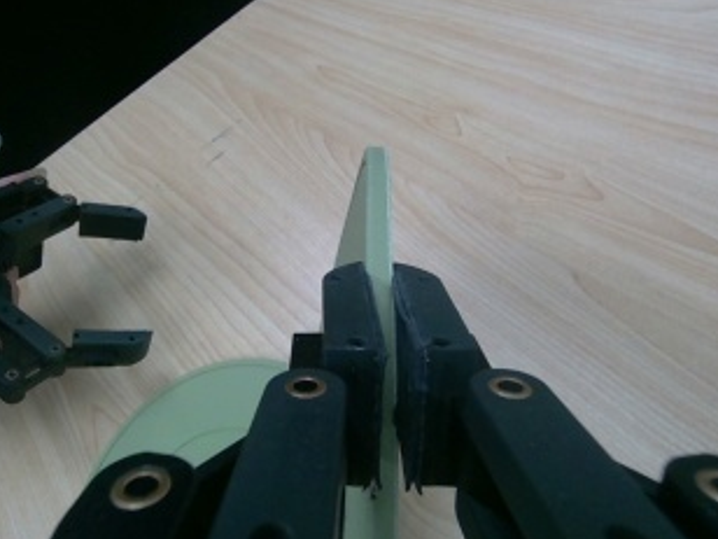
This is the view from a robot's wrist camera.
1. Which of these two is further from the camera: the surface at (276,171), the surface at (80,376)?
The more distant is the surface at (276,171).
2. From where the camera sits, does the surface at (695,171) lie nearer than the surface at (257,38)? Write 1 for yes and 0 for no.
1
3. What is the depth value of the surface at (304,267)?
Close to 309 millimeters.
4. Distance of the surface at (276,171) relative to the surface at (80,376)?
Somewhere around 188 millimeters.
5. farther from camera: the surface at (497,187) or the surface at (110,260)?
That's the surface at (110,260).
